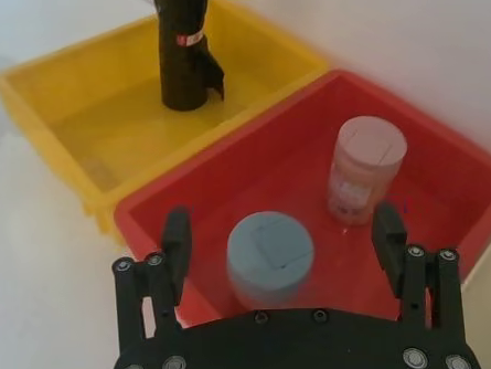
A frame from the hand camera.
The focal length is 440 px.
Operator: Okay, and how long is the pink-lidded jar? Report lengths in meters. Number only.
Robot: 0.088
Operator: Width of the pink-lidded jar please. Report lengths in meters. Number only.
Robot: 0.046
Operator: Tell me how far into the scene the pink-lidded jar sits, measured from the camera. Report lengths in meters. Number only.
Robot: 0.313
